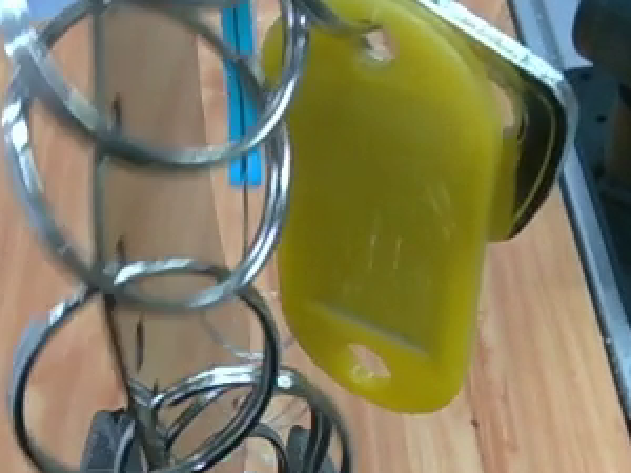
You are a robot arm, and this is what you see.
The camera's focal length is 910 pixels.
**Question:** Find the distance between pixel <619, 135> and the camera.
**Answer:** 493 mm.

**Question:** I need to know: is pixel <581, 118> over 700 mm from the camera? (yes/no)
**Answer:** No.

**Question:** If you measured straight from pixel <95, 375> to pixel <524, 427> with a ruler, what would you get?
**Answer:** Approximately 221 mm.

**Question:** Find the real distance, not the image one, between pixel <581, 118> and pixel <600, 158>.
**Answer:** Roughly 39 mm in a straight line.

